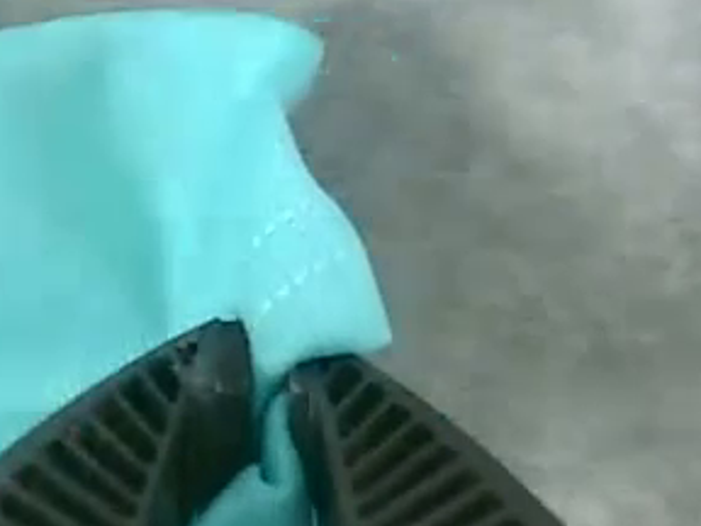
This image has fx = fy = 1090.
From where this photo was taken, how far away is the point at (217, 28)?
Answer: About 5.5 in.
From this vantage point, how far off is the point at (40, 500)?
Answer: About 3.9 in.
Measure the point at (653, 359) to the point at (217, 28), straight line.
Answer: About 3.8 in.
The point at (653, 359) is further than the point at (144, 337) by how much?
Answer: About 1.5 in.
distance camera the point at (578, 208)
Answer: About 7.2 in.
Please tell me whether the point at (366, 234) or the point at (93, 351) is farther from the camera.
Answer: The point at (366, 234).
